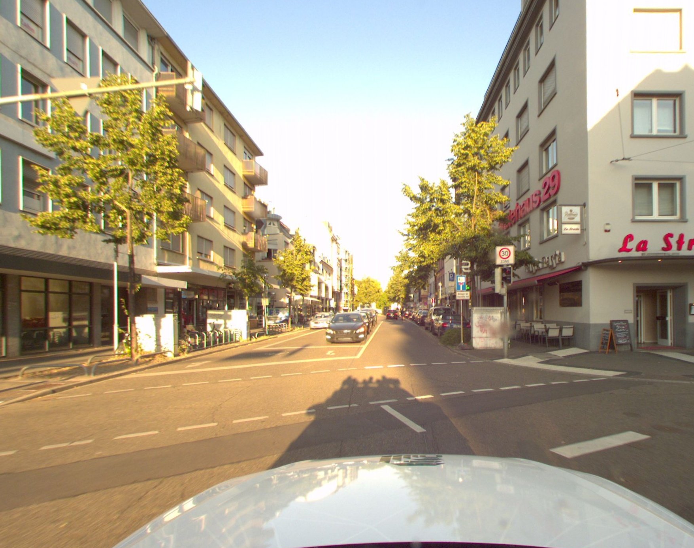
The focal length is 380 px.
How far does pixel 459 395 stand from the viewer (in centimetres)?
632

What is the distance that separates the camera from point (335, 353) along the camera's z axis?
13.4 m

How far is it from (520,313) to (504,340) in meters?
7.66

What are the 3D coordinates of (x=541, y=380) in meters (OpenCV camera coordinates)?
(4.15, 2.23, 7.50)

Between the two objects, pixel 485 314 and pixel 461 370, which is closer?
pixel 461 370

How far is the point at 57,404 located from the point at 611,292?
1571cm

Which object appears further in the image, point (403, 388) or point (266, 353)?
point (266, 353)

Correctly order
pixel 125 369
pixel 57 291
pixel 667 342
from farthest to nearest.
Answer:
pixel 57 291 → pixel 667 342 → pixel 125 369

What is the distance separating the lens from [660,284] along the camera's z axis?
1272cm

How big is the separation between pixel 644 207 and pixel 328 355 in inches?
510

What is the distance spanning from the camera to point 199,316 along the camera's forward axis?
2681cm

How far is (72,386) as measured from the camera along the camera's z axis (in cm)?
941

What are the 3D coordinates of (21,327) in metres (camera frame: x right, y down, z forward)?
(-10.79, 1.91, 14.73)

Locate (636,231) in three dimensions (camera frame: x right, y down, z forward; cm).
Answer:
(1053, -155, 1269)

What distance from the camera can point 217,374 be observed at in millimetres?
10025

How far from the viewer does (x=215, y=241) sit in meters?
29.6

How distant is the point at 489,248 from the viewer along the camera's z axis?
1496 cm

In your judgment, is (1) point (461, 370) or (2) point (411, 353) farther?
(2) point (411, 353)

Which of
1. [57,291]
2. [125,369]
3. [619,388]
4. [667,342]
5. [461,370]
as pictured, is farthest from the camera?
[57,291]

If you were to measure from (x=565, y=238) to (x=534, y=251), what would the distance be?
11.7ft

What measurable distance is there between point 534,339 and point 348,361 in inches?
401

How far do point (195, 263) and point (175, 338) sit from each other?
42.0 feet

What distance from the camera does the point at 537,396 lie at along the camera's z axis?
19.7 feet
